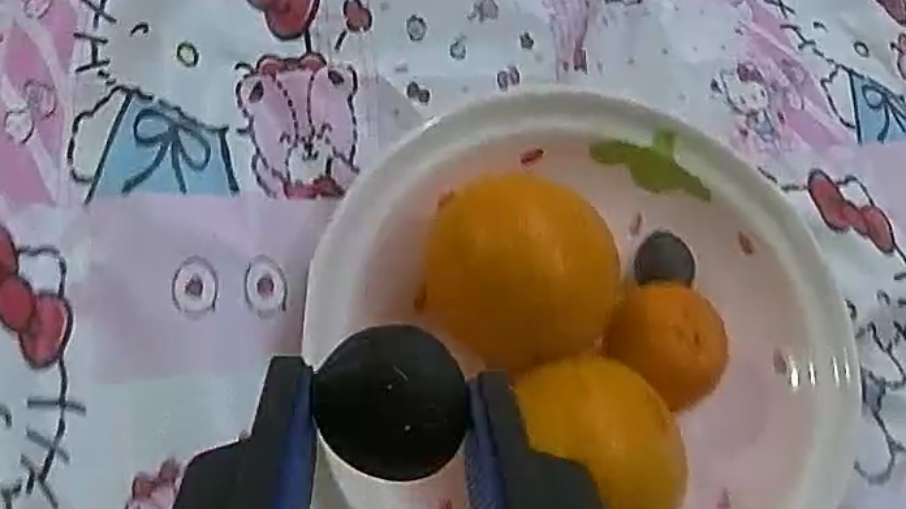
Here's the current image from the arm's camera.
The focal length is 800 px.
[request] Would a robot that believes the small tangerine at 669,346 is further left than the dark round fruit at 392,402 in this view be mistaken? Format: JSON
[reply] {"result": "yes"}
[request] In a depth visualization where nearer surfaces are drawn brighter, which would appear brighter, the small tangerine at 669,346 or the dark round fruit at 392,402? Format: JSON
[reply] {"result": "the dark round fruit"}
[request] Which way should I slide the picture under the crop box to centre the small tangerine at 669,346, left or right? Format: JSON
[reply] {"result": "left"}
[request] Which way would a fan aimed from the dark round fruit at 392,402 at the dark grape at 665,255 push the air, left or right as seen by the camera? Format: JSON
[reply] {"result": "right"}
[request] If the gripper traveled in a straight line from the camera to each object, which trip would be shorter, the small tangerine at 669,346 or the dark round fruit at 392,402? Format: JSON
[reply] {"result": "the dark round fruit"}
